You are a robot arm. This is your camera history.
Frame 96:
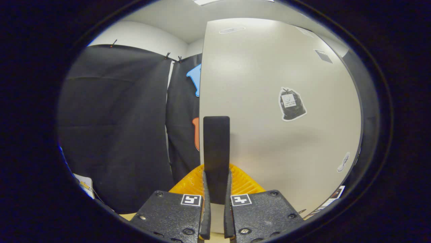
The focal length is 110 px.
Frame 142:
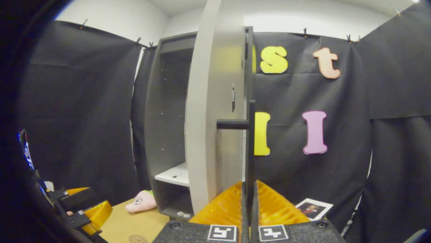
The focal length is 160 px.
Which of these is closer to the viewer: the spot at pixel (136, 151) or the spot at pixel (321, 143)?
the spot at pixel (321, 143)
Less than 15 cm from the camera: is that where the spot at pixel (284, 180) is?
no
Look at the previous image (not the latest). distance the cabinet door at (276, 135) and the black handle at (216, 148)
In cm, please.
roughly 8.6 cm
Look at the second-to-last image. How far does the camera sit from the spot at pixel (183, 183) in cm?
roughly 8.6 cm
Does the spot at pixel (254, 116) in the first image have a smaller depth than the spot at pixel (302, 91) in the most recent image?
yes
